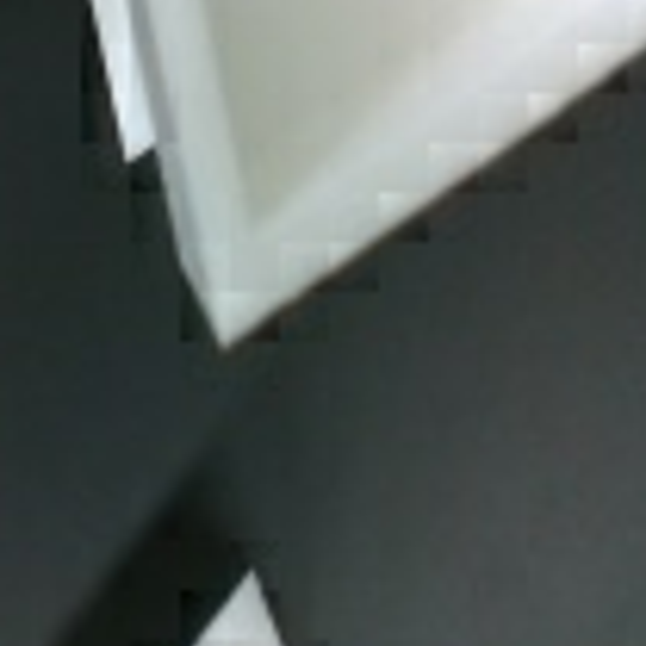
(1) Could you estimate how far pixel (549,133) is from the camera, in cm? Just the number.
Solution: 22.4
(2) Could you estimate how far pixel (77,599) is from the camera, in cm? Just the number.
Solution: 20.4
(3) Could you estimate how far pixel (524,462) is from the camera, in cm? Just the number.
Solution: 22.9
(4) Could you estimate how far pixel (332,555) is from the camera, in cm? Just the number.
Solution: 21.9
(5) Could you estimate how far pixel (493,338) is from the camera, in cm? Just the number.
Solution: 22.5
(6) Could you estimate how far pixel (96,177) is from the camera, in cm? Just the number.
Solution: 19.7
